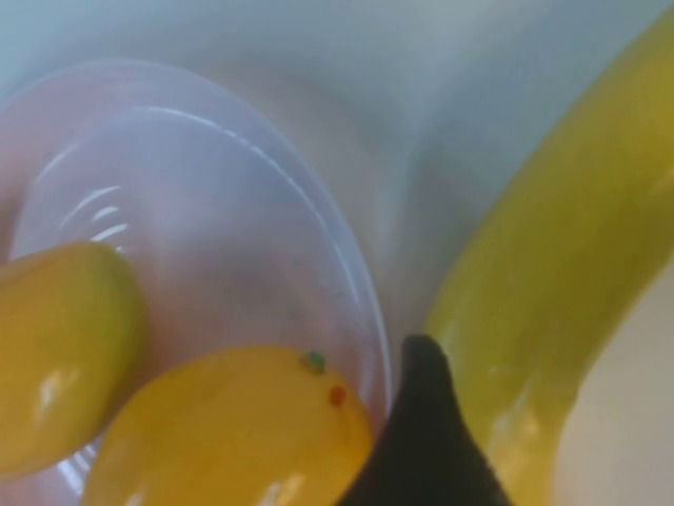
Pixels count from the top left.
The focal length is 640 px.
(1) Looking at this photo, is point (205, 115) or point (570, 373) farther from where the picture was taken? Reply in plain English.
Solution: I'd go with point (205, 115).
(2) which is deeper point (118, 43) or point (427, 134)
Reply in plain English.
Solution: I think point (118, 43).
(3) Tell me how far into the scene point (113, 354) sits, measured from the camera. Reply in plain English.
Solution: Point (113, 354) sits about 196 mm away.
(4) Tell me the depth offset from point (283, 76) to point (42, 190). Reply in plain English.
Solution: It's 50 mm deeper.
